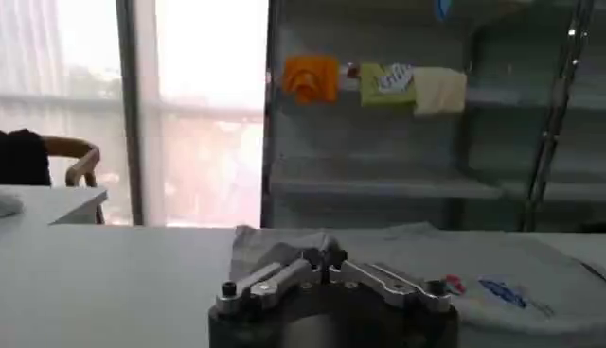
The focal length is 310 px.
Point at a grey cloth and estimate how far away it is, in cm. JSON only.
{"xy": [531, 301], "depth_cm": 40.7}
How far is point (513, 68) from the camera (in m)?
1.186
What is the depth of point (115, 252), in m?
0.453
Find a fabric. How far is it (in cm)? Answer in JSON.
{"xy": [310, 78], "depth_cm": 101.1}
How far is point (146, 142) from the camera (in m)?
1.638
